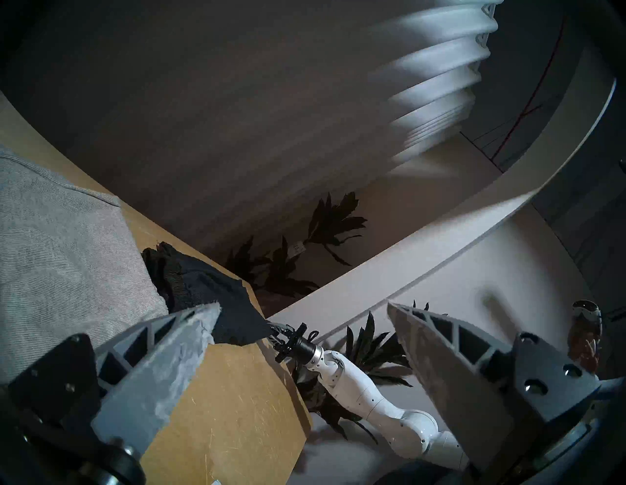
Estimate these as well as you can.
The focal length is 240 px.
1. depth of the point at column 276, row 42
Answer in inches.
30.3
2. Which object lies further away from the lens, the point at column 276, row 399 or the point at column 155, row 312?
point at column 276, row 399
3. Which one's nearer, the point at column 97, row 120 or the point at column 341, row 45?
point at column 97, row 120
